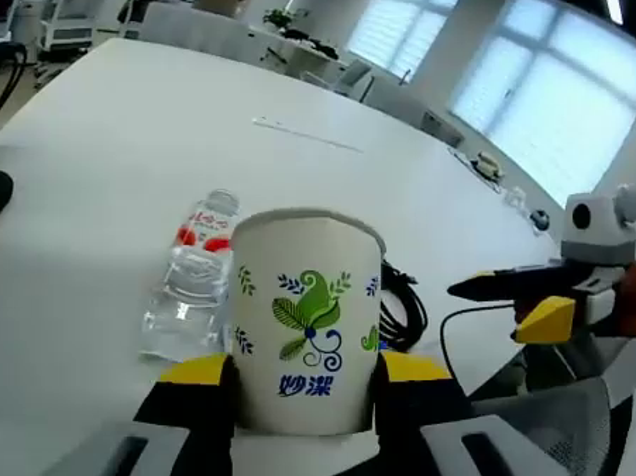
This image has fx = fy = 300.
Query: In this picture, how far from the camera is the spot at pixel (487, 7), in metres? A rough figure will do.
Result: Approx. 2.05 metres
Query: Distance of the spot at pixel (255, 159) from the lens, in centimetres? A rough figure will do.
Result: Approx. 44 centimetres
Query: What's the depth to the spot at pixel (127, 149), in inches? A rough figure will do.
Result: Approx. 12 inches
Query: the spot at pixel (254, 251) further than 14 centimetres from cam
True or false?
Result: False
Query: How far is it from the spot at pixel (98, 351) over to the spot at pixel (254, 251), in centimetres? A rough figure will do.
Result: Approx. 16 centimetres
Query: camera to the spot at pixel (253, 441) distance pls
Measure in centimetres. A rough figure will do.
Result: Approx. 16 centimetres
